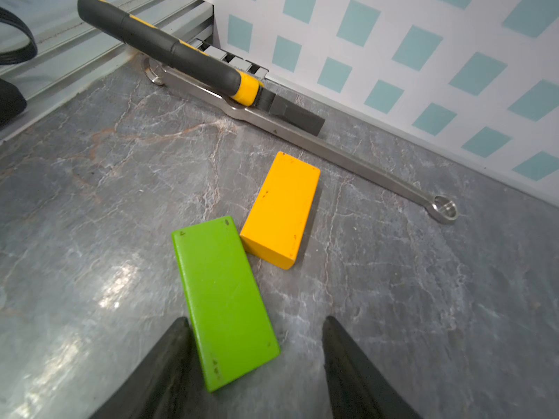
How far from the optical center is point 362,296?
130 millimetres

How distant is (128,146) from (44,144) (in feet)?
0.14

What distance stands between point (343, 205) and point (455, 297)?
0.255ft

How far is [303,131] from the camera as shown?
16.7cm

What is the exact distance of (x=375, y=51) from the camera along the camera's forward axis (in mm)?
247

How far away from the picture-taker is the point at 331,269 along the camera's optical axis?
13.3cm

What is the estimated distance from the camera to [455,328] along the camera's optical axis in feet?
0.45

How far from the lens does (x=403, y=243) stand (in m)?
0.16

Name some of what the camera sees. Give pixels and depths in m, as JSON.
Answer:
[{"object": "grey tabletop", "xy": [53, 218], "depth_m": 0.105}, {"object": "green block", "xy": [223, 301], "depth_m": 0.095}, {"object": "scraper", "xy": [180, 54], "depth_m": 0.141}, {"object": "steel wrench", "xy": [343, 160], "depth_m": 0.168}, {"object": "yellow-orange block", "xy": [281, 209], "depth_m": 0.125}]

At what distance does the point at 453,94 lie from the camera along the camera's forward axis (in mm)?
256

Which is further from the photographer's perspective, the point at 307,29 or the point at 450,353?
the point at 307,29

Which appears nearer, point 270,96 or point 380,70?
point 270,96

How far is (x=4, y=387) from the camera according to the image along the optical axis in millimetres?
75

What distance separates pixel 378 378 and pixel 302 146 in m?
0.13

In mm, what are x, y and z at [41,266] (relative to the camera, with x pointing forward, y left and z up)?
(94, 105, -24)

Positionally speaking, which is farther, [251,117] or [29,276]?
[251,117]

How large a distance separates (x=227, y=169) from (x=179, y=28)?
6.79 inches

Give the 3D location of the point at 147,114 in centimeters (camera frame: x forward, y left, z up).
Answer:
(15.3, 9.2, 6.2)
